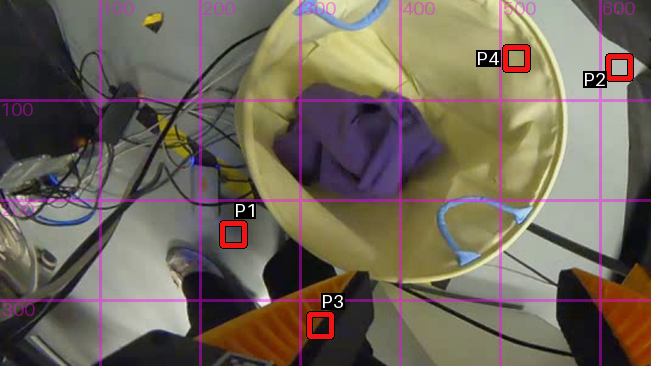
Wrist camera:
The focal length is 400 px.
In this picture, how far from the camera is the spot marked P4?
about 0.374 metres
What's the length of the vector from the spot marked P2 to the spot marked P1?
about 1.136 metres
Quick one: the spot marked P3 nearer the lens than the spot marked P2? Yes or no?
yes
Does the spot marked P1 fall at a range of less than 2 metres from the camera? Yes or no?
yes
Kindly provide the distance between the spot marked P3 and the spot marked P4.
about 0.393 metres
